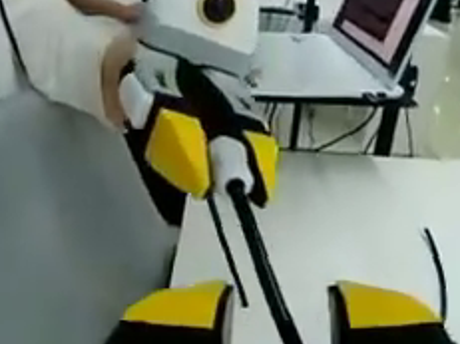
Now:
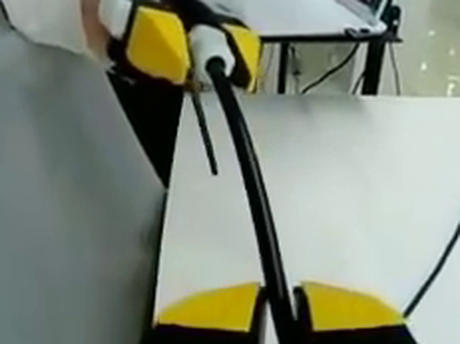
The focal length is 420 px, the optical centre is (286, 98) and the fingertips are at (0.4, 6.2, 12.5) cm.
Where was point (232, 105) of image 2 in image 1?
[249, 221]
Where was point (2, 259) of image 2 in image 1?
[12, 307]
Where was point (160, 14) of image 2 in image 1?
[181, 118]
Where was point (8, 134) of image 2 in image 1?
[23, 187]
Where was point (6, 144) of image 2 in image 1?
[21, 197]
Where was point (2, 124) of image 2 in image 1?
[18, 177]
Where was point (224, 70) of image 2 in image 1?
[243, 190]
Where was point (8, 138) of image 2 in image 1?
[23, 191]
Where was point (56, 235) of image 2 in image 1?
[64, 284]
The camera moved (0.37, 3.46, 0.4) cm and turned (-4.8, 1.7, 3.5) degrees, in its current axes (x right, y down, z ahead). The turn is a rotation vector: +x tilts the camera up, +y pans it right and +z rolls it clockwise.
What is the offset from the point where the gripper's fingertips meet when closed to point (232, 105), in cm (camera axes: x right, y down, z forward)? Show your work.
Match in image 1: (249, 221)
Lens distortion: small
Without the rotation = (249, 221) rotated by (4.8, -1.7, -3.5) degrees = (244, 186)
Parallax in y = 186 - 105 = 81 px
Pixels from centre = 186 - 98 = 88 px
Depth = (focal length * move down - pixels from centre * move ahead) / parallax = (420 * 3.46 - 88 * 0.4) / 81 = (1453.2 - 35.2) / 81 = 1418 / 81 = 17.5 cm
Right of the camera = (x - centre x) * depth / focal length = (232 - 286) * 17.5 / 420 = -2.2 cm
Down from the camera = (y - centre y) * depth / focal length = (105 - 98) * 17.5 / 420 = 0.3 cm
Offset = (right, down, depth) - fingertips = (-2.2, 0.3, 17.5) - (0.4, 6.2, 12.5) = (-2.6, -5.9, 5.0) cm
If I closed now, would that point be between the fingertips? no
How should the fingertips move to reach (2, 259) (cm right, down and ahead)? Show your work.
Match in image 1: (12, 307)
Lens distortion: too large to triangulate
Depth ≈ 22.9 cm
Right of the camera ≈ -19.8 cm
Down from the camera ≈ 11.3 cm
Offset = (right, down, depth) - fingertips = (-19.8, 11.3, 22.9) - (0.4, 6.2, 12.5) = (-20.2, 5.1, 10.4) cm
If I closed now, would that point be between the fingertips? no
